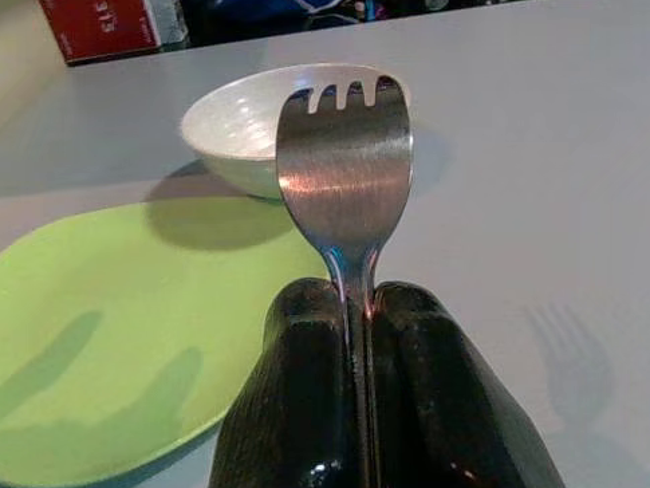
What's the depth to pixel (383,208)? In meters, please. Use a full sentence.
The z-distance from the camera to pixel (383,208) is 0.112m.
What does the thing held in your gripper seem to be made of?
It seems to be made of shiny metal, probably stainless steel.
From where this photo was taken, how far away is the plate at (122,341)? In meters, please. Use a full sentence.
The z-distance from the camera to the plate at (122,341) is 0.284m.
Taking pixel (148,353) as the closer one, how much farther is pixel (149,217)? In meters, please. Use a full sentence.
The depth of pixel (149,217) exceeds that of pixel (148,353) by 0.099m.
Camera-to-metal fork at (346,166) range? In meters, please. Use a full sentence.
The camera's distance to the metal fork at (346,166) comes out to 0.114m.
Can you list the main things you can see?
A fork, a green plate, a bowl, and a red and white box.
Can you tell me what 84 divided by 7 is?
84 divided by 7 is 12.
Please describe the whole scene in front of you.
I'm holding a metal fork upright between my two black fingers above a pale grey surface. A light green plate is on the left with a whitish bowl beyond it, and shadows fall across the plate and the surface. At the back there is a red and white box and some dark clutter.
